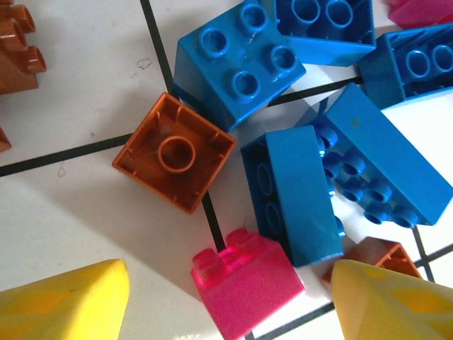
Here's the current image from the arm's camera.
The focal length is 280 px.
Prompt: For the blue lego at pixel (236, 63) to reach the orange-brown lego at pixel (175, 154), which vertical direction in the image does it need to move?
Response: down

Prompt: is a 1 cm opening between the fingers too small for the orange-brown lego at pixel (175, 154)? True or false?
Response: true

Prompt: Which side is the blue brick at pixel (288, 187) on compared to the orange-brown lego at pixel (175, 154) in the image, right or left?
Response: right

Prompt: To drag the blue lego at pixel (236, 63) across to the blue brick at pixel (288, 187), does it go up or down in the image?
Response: down

